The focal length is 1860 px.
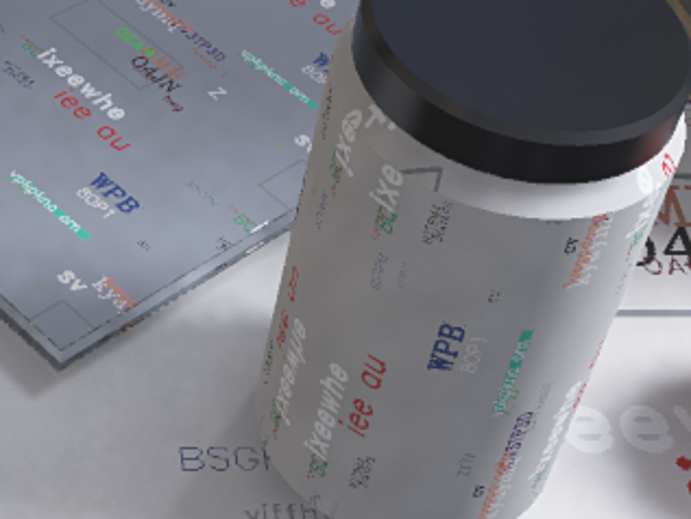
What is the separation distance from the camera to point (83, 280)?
0.51m

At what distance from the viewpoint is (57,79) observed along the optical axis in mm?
561

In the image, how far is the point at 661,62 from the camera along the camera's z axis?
0.40 m

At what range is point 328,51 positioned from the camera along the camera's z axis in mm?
594

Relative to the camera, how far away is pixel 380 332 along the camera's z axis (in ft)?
1.39
